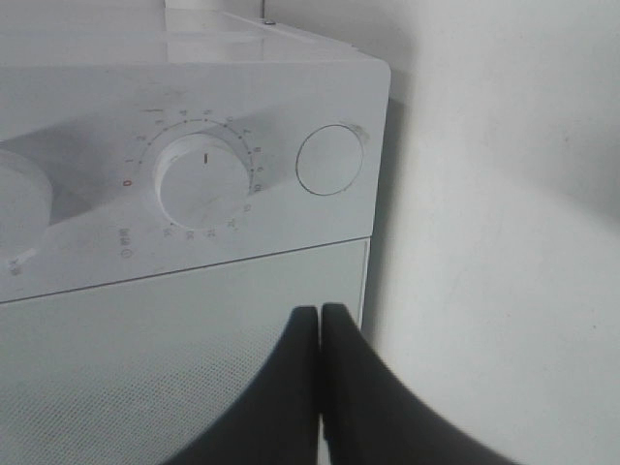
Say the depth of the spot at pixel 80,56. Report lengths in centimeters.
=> It's about 18.6cm away.
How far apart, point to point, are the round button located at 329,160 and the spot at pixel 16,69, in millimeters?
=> About 128mm, straight-line.
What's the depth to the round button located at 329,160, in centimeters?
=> Its depth is about 22.8cm.
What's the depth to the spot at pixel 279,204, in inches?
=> Around 9.0in.
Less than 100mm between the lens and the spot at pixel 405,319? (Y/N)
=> N.
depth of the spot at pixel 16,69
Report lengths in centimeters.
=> Close to 16.8cm.
